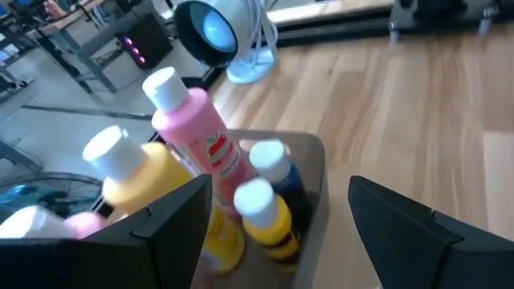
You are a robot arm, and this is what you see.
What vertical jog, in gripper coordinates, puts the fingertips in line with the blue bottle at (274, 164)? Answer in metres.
down by 0.02 m

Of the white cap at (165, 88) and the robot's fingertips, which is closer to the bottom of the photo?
the robot's fingertips

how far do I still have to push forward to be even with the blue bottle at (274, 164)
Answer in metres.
roughly 0.07 m

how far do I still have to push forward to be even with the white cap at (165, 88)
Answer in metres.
roughly 0.09 m

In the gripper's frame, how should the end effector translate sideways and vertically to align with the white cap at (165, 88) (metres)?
left by 0.08 m and up by 0.03 m

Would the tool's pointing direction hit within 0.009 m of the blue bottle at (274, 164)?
nope

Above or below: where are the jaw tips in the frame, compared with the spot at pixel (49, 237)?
above

